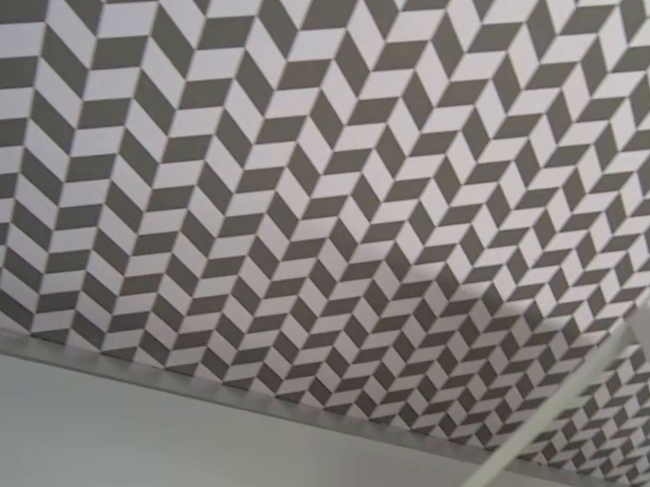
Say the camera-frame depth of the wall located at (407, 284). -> About 49.1 cm from the camera.
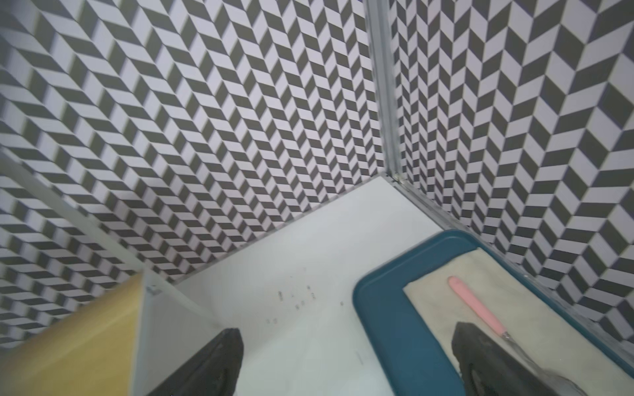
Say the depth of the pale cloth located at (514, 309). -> About 27.5 cm from the camera.
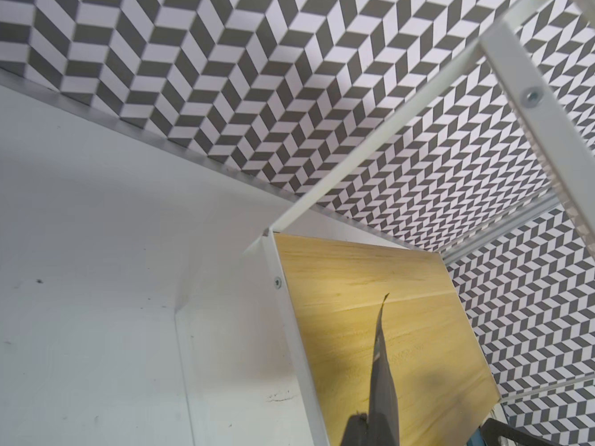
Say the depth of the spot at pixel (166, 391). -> About 29.0 cm from the camera.
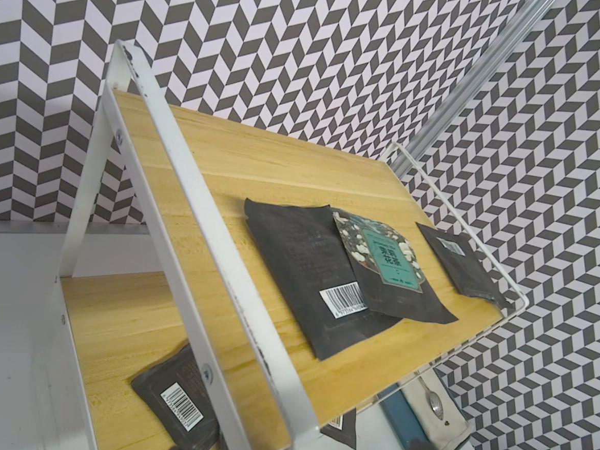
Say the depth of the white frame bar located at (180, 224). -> About 15.8 cm from the camera.
